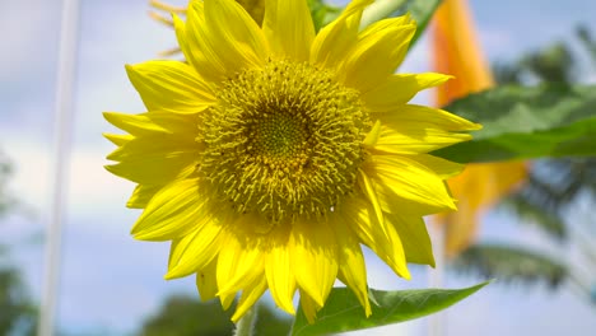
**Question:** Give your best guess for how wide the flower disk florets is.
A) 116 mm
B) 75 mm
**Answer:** B

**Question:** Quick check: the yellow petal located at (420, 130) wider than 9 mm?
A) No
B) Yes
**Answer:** B

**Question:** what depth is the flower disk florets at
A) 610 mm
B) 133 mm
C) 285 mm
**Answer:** A

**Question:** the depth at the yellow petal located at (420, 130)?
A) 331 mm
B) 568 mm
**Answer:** B

